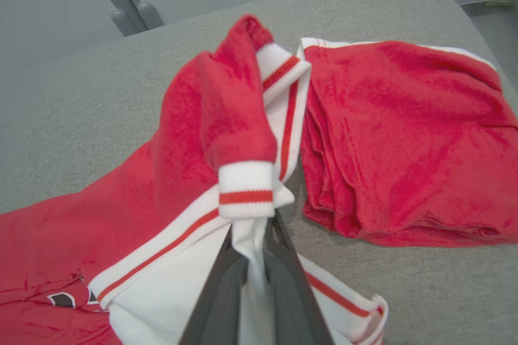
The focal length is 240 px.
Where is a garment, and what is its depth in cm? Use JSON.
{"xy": [422, 178], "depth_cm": 13.4}
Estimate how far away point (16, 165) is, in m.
0.248
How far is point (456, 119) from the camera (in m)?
0.150
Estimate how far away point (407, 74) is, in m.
0.154
